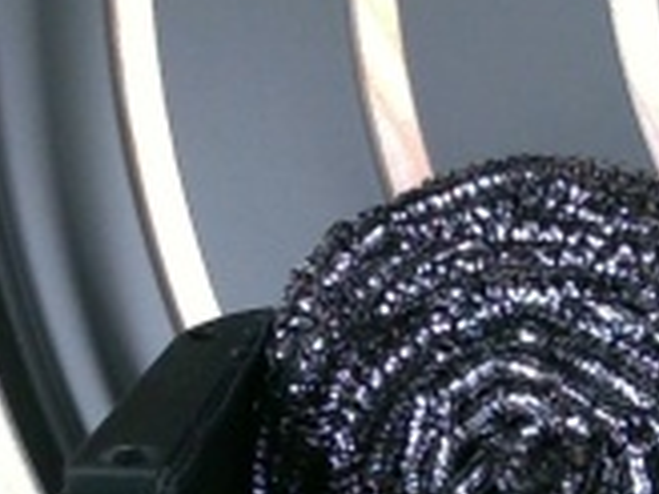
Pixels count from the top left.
Query: What is the distance between the camera and the spot at (556, 2)?
Result: 0.135m
Query: Depth to the spot at (271, 38), please.
Result: 0.146m
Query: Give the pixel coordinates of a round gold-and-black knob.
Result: There isn't a round gold-and-black knob in this view.
